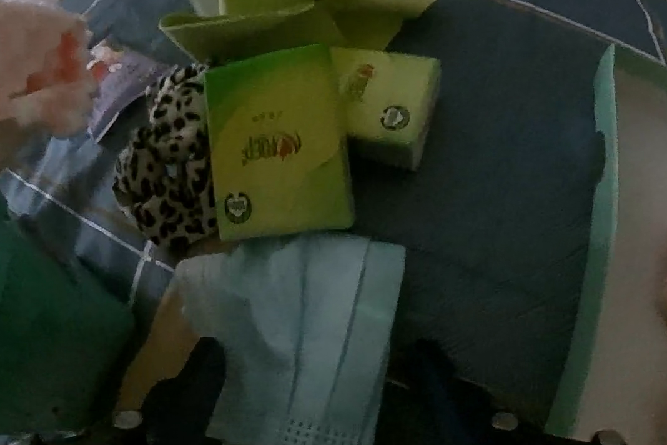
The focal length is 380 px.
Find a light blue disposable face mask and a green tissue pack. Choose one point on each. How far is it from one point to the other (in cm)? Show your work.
Light blue disposable face mask: pixel (300, 312), depth ≈ 11.5 cm
Green tissue pack: pixel (275, 117), depth ≈ 12.0 cm
Gap across the image ≈ 6.2 cm
Depth gap = 12.0 − 11.5 = 0.5 cm
Straight-line distance = √(gap across the image² + depth gap²) = √(6.2² + 0.5²) = 6.2 cm
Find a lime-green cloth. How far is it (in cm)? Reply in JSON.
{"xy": [268, 13], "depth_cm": 13.9}
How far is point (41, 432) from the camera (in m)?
0.109
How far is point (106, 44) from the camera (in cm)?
20.3
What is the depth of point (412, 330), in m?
0.123
